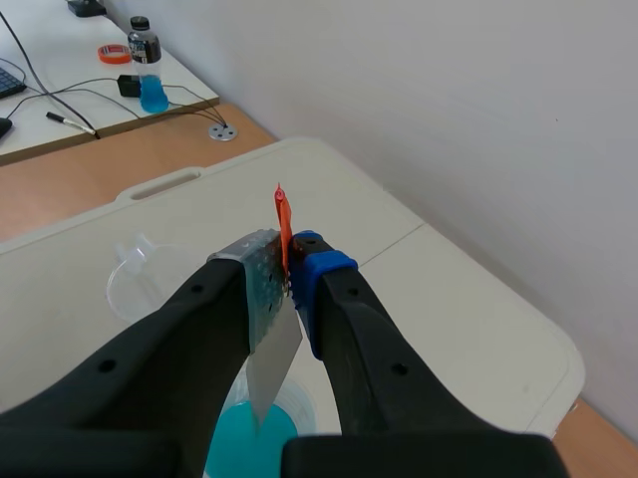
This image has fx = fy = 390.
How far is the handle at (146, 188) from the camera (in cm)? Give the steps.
Actual span ≈ 13.1 cm
Edge pixels: (115, 200), (204, 169)
Apparent span = √((204 − 115)² + (200 − 169)²) = 94 px
Depth = focal length × actual span ÷ apparent span = 390 × 13.1 ÷ 94 = 54.4 cm
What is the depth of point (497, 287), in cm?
52.0
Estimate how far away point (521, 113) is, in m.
0.547
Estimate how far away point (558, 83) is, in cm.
49.7
